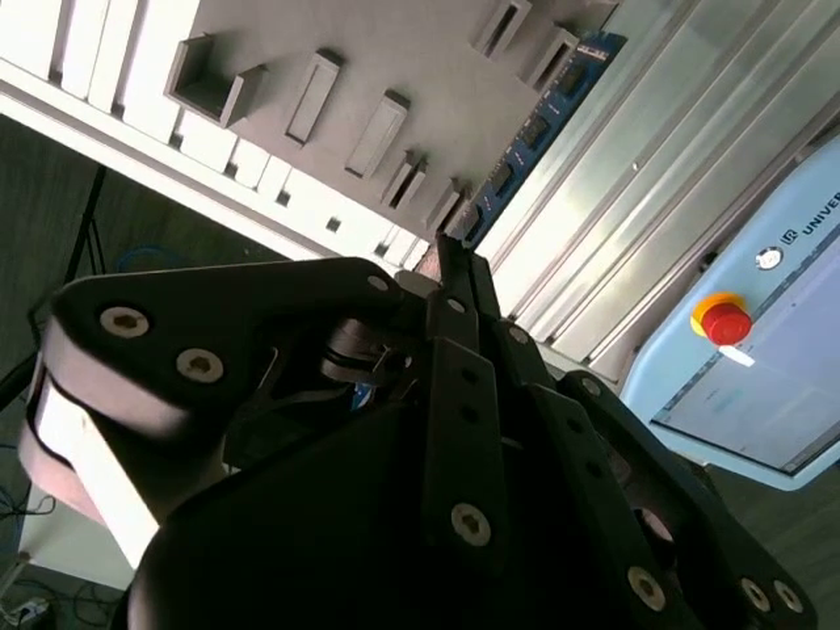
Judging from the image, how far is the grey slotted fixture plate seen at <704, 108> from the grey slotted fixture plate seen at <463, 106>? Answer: 15.4 cm
